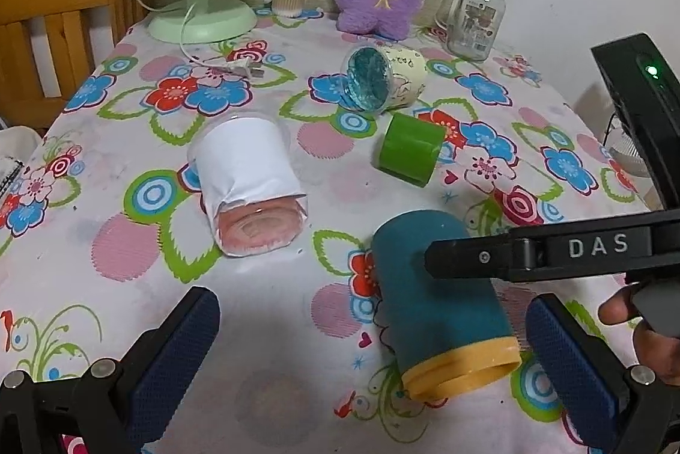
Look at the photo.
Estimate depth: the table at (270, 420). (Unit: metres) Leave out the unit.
0.166
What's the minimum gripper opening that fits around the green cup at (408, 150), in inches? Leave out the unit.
1.9
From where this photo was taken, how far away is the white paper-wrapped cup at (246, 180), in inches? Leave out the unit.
8.1
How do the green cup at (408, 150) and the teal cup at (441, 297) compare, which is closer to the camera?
teal cup
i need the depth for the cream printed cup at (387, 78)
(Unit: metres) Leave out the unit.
0.358
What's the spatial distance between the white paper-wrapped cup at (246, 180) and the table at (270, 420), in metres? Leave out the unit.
0.137
